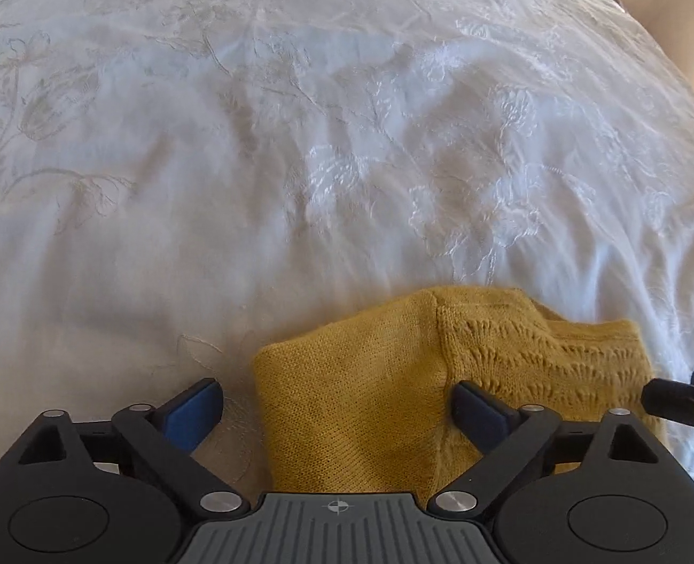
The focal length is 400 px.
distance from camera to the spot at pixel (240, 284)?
Approx. 15.8 cm.
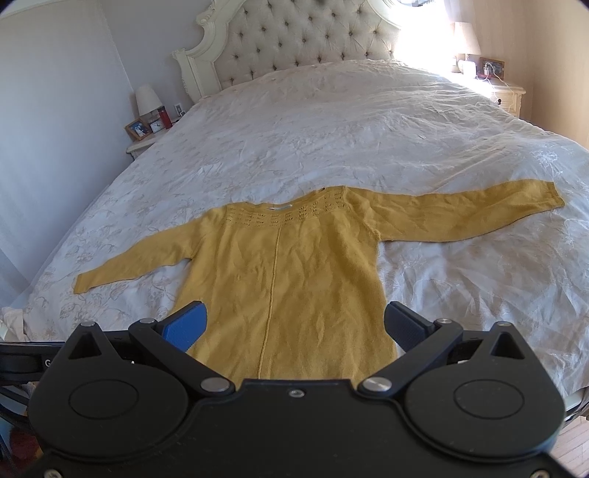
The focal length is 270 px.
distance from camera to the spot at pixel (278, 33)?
Approx. 140.6 cm.
